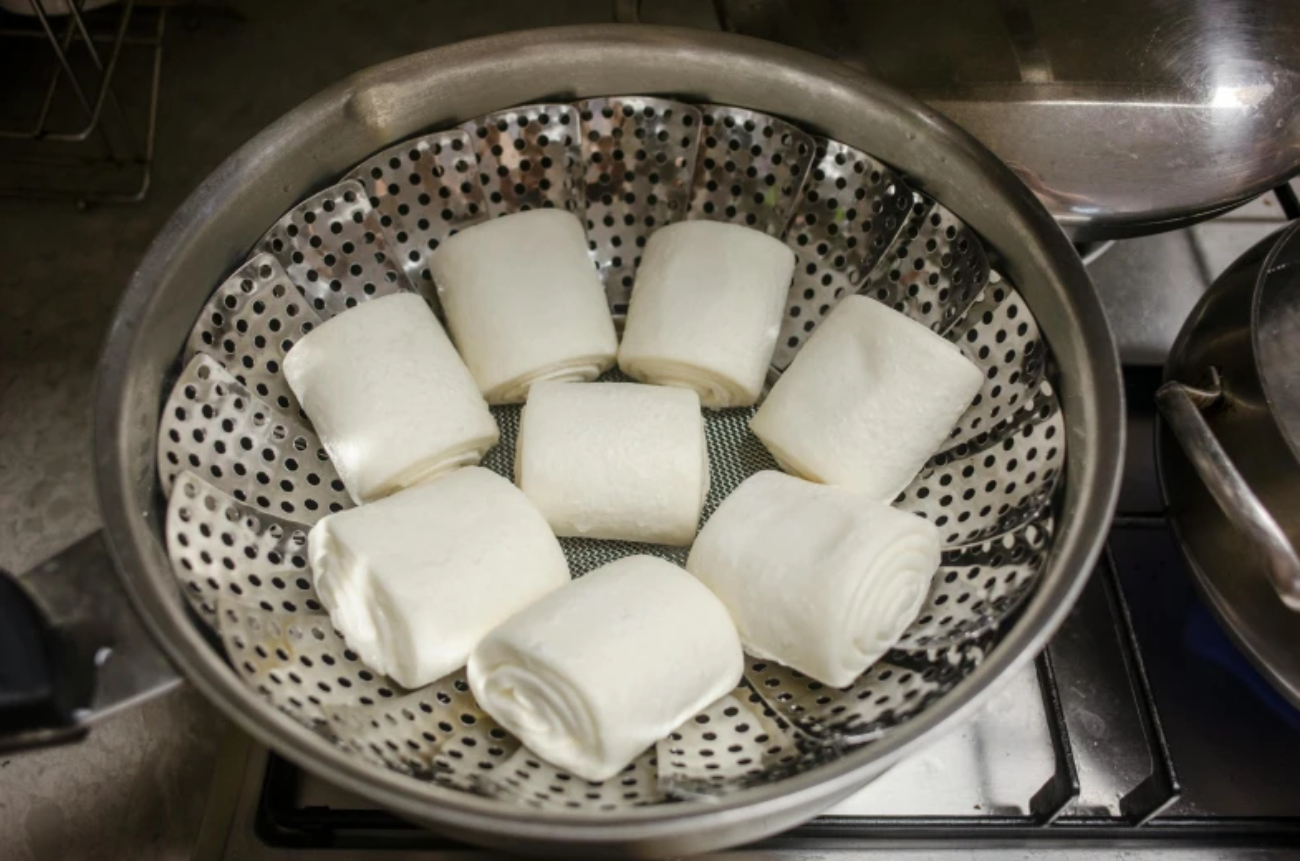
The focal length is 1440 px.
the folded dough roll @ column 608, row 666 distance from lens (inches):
14
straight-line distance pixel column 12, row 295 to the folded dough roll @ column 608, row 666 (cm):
28
